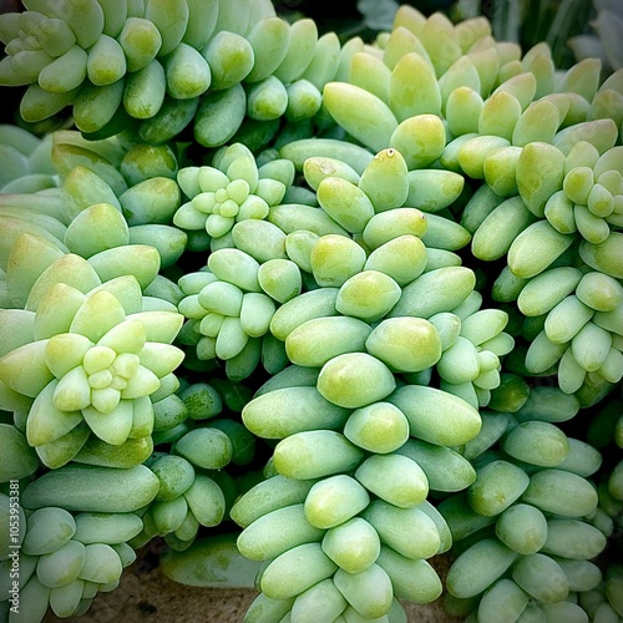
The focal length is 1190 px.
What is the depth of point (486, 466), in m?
0.267
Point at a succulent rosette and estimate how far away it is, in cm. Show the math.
Position in the image: (231, 191)
Edges: (173, 216), (293, 166)
Size in the image = √((293 − 173)² + (216 − 166)²) = 130 px
Physical size ≈ 3.0 cm
Distance from the camera = focal length × physical size ÷ size in the image = 1190 × 3.0 ÷ 130 = 27.5 cm
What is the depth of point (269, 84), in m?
0.286
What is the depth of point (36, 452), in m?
0.242
